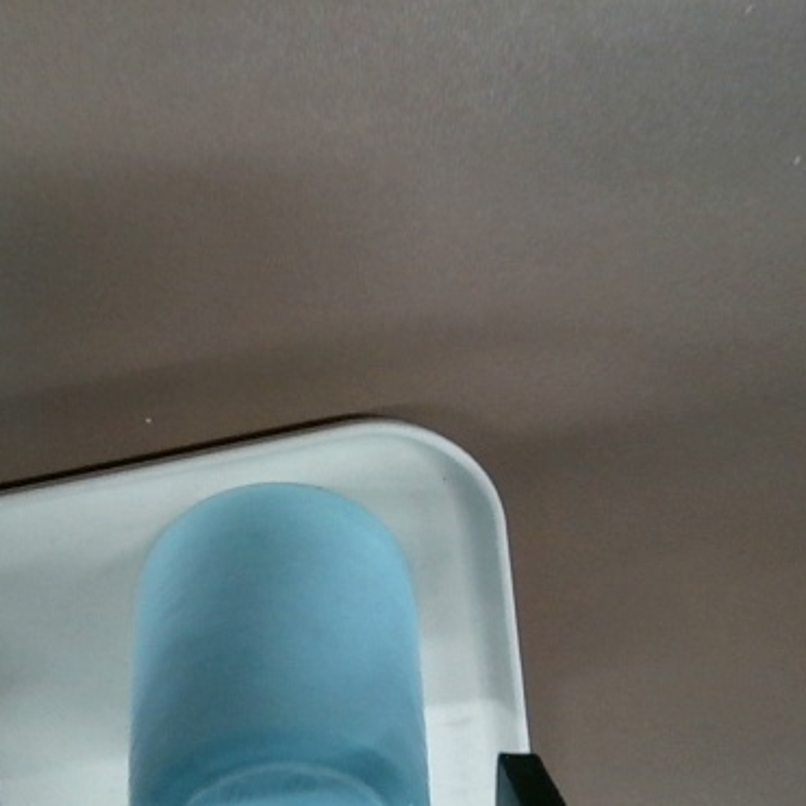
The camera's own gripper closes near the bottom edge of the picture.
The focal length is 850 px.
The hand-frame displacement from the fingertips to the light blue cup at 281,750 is 0.7 centimetres right, 1.6 centimetres up and 2.5 centimetres back.
